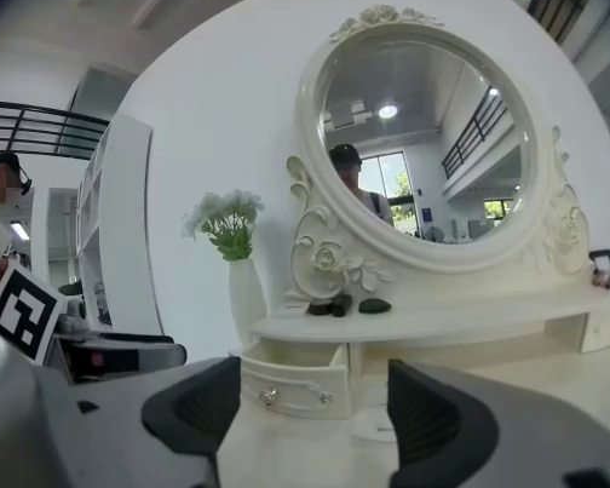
- Measure the straight-line distance from the surface at (326, 288) to the surface at (161, 199). [millimetres]
- Around 847 mm
- What is the depth value of the surface at (281, 116)? [millimetres]
- Around 446 mm
- Could you check if the surface at (326, 288) is closer to the camera than 200 mm?
- No
- Guess how far the surface at (271, 365) is from the lens. [millimetres]
- Around 181 mm
